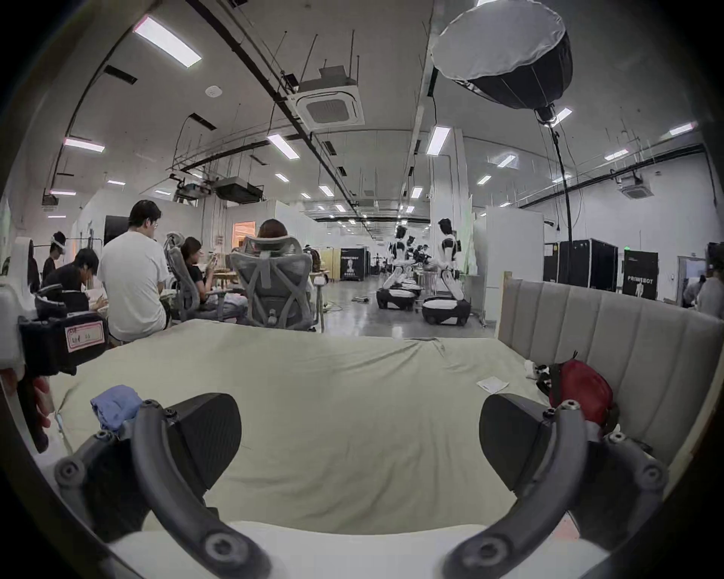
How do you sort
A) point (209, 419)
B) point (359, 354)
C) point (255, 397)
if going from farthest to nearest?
point (359, 354) → point (255, 397) → point (209, 419)

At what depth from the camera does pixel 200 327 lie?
1.083 meters

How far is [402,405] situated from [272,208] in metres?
7.142

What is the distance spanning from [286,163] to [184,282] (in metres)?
6.436

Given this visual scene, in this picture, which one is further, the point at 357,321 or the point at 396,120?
the point at 396,120

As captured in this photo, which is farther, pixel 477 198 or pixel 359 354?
pixel 477 198

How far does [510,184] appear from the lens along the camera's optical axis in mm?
5586

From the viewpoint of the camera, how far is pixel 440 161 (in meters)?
5.273

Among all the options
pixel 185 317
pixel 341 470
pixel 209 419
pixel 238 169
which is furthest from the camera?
pixel 238 169

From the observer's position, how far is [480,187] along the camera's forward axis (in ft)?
18.927

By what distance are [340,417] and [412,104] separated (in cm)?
593.2

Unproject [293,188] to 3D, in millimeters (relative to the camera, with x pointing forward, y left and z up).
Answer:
(7154, 2527, 3761)

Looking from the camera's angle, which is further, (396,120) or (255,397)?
(396,120)

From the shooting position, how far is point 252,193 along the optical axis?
19.925ft

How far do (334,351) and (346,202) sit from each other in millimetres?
7587

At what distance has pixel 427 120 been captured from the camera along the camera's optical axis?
440.6 cm

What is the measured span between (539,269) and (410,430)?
130.87 inches

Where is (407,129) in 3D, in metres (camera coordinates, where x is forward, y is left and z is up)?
(4.950, -1.303, 4.615)

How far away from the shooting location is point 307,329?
5.080 feet

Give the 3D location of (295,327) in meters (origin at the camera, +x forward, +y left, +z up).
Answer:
(1.438, 0.465, -0.264)

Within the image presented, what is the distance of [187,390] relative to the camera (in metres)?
0.485

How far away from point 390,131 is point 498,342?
649.7 cm

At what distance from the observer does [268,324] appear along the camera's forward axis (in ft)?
4.291
